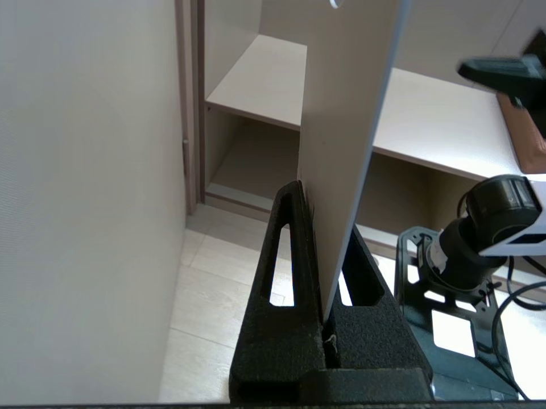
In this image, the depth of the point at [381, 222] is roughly 118.1 centimetres.
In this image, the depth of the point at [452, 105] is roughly 111.9 centimetres.
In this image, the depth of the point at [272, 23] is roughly 116.4 centimetres.
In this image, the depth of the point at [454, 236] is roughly 48.5 centimetres.
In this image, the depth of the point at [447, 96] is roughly 114.7 centimetres.
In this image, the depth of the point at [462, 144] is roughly 100.1 centimetres.
